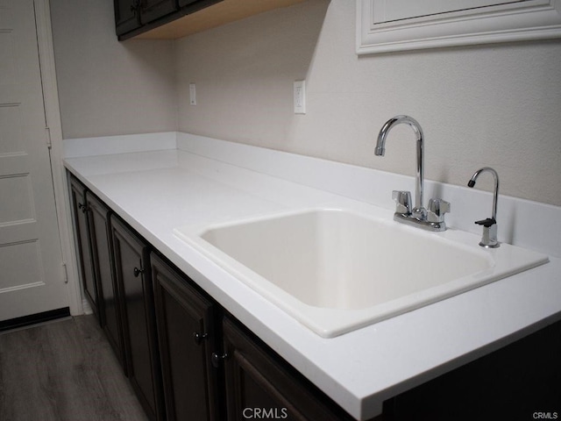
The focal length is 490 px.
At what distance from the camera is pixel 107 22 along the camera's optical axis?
8.25ft

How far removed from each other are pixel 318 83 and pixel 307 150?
231 mm

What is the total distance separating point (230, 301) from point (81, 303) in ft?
7.20

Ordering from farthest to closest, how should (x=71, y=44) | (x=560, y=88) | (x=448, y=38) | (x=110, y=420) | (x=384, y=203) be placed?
1. (x=71, y=44)
2. (x=110, y=420)
3. (x=384, y=203)
4. (x=448, y=38)
5. (x=560, y=88)

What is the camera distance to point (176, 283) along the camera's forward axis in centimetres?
115

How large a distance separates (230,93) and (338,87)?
2.58 feet

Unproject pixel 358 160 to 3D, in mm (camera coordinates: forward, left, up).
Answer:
(1473, -235, 151)

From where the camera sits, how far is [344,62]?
1.47 m

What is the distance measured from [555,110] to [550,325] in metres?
0.42

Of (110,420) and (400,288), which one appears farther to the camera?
(110,420)

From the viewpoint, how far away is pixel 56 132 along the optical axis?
2486mm

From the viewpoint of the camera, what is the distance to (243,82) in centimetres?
205

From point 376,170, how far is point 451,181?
0.25 metres

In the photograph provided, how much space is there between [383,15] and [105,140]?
177cm

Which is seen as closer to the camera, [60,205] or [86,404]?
[86,404]

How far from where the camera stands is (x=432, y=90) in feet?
3.94

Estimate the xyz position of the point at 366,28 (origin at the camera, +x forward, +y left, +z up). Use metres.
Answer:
(1.34, -0.24, 0.50)

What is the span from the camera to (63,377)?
2143 mm

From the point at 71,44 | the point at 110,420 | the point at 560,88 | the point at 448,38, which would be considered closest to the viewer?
the point at 560,88

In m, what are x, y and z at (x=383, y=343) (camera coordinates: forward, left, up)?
(0.68, -0.14, -0.18)

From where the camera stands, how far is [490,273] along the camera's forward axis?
2.90ft

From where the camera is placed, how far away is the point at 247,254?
1287 millimetres

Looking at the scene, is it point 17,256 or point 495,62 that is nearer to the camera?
point 495,62
